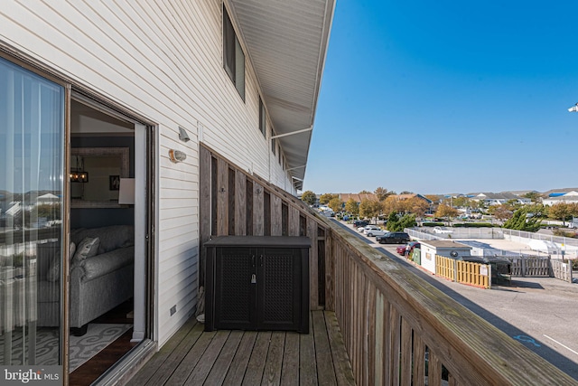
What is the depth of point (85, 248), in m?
3.074
